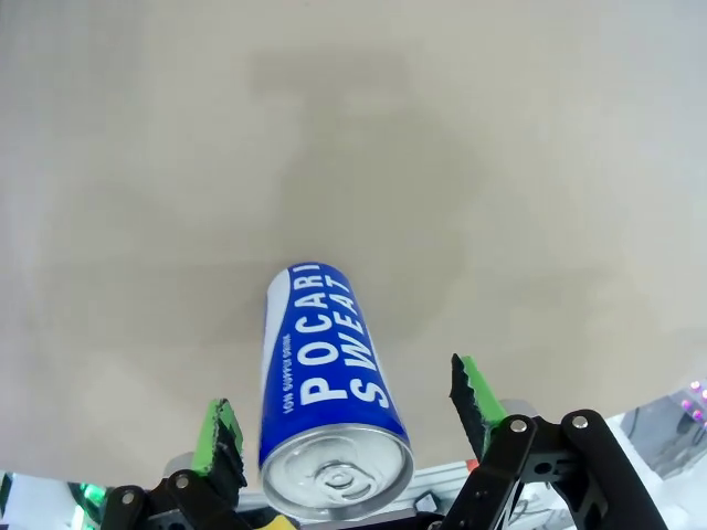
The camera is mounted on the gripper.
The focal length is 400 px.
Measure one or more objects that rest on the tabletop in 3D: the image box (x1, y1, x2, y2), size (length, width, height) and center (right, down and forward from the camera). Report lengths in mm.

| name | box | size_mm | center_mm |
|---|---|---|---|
| blue drink can | [258, 262, 413, 520] | [47, 45, 136] | [-15, 40, 174] |

